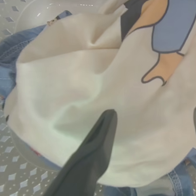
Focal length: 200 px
What's the camera's distance to the point at column 135, row 159?
[a] 4.8 inches
[b] 8.1 inches
[a] 4.8 inches

How far is the clothes seen at column 96, row 70 away from the point at column 161, row 13?
[a] 2.0 inches
[b] 1.2 inches
[c] 3.6 inches
[d] 6.3 inches
[a] 2.0 inches

Depth check: is the point at column 161, row 13 in front of the point at column 13, row 17 from the camera's point of view?
[a] Yes
[b] No
[a] Yes

